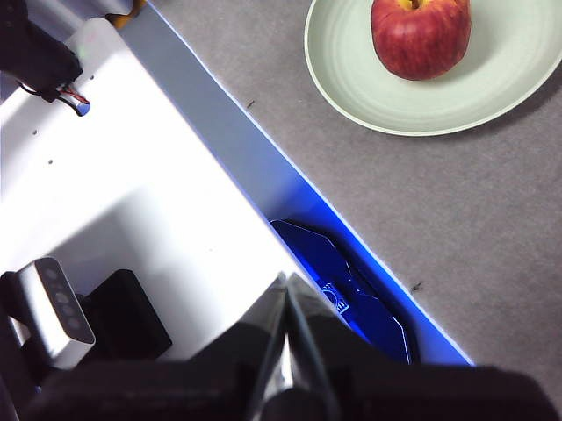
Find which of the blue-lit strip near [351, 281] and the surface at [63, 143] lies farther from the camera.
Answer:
The more distant is the blue-lit strip near [351, 281].
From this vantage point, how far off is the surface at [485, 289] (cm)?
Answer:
Estimated at 27.4 centimeters.
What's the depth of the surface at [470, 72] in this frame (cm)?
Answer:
Its depth is about 31.1 centimeters.
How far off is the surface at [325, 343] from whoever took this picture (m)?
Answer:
I'd say 0.087 meters.
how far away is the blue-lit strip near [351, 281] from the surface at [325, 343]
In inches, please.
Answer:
Roughly 34.1 inches in a straight line.
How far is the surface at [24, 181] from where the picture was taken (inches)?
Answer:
It's 17.5 inches away.
